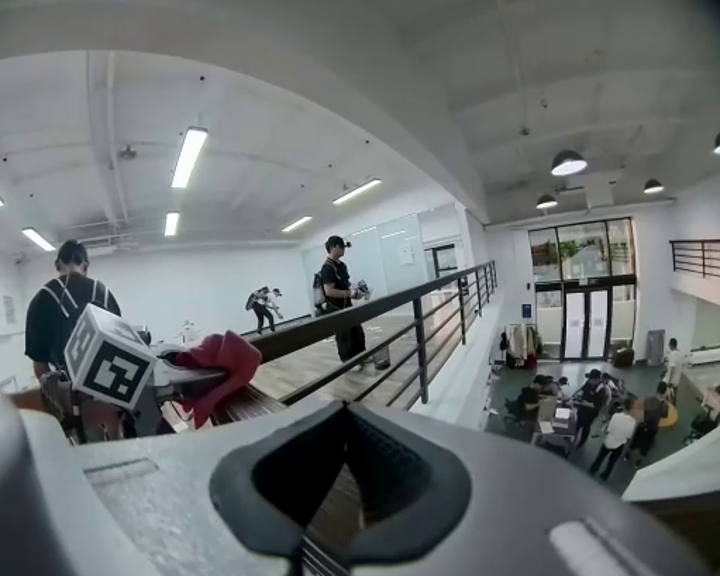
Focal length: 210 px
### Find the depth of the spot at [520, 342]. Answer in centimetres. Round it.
Somewhere near 570 cm.

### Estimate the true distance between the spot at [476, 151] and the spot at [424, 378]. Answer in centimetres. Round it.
approx 471 cm

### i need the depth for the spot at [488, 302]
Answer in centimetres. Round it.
The camera is 436 cm from the spot at [488, 302].

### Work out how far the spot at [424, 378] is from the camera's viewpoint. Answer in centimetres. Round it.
Approximately 142 cm.

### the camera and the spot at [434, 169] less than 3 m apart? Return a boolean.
true

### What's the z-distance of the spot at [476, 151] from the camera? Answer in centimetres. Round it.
381 cm from the camera.

